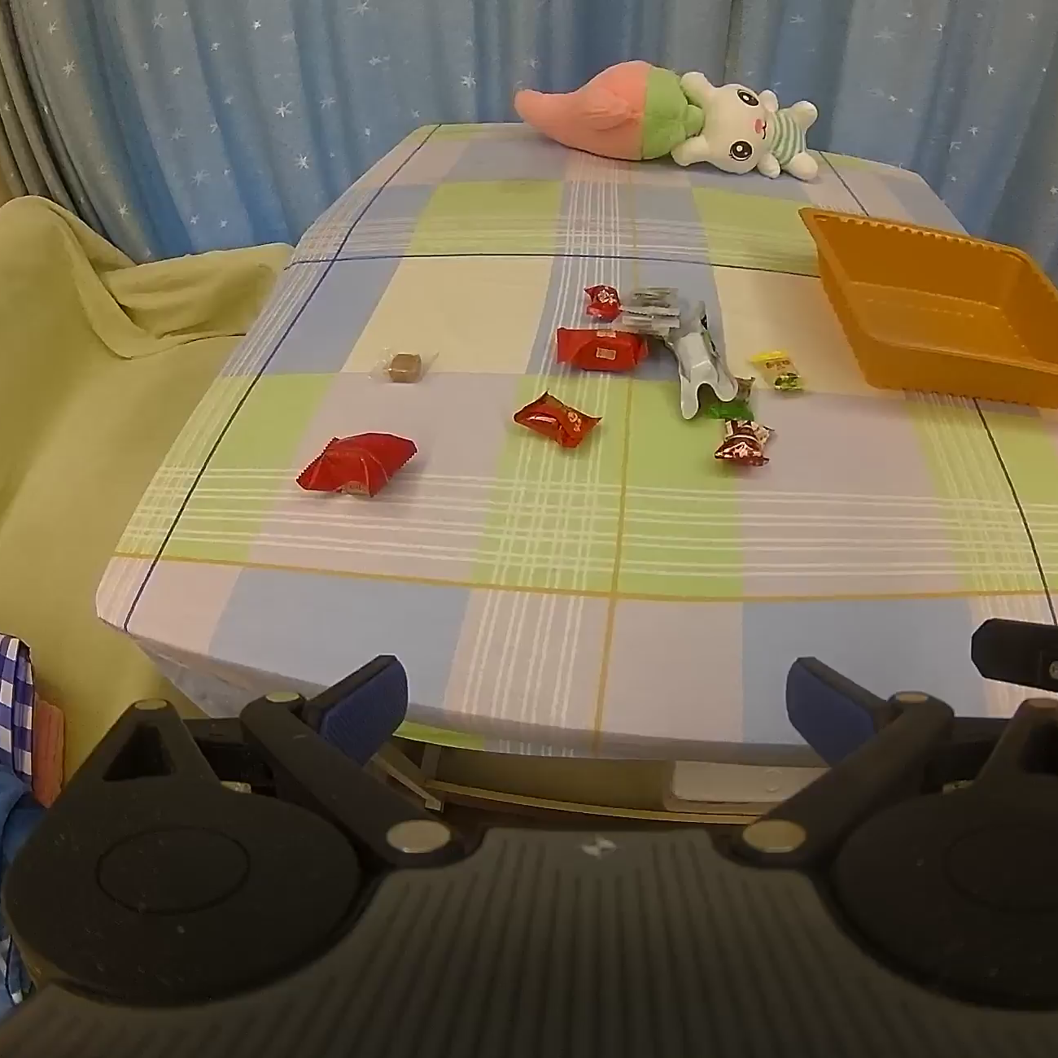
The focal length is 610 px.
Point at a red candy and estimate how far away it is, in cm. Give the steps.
Location: (557, 417)
Edge pixels: (526, 405), (587, 436)
Size in pixels = √((587 - 526)² + (436 - 405)²) = 68 px
Physical size ≈ 4.4 cm
Distance from the camera = focal length · physical size / size in pixels = 610 · 4.4 / 68 = 39.5 cm
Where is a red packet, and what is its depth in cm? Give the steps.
Location: (357, 462)
Edge pixels: (354, 494), (359, 434)
Size in pixels = √((359 - 354)² + (494 - 434)²) = 60 px
Physical size ≈ 3.6 cm
Distance from the camera = focal length · physical size / size in pixels = 610 · 3.6 / 60 = 36.6 cm
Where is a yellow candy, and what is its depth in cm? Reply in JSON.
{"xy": [780, 371], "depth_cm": 42.7}
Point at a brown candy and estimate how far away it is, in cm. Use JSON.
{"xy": [404, 365], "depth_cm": 42.5}
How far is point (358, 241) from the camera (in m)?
0.560
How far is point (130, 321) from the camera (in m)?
0.964
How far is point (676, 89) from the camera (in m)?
0.606
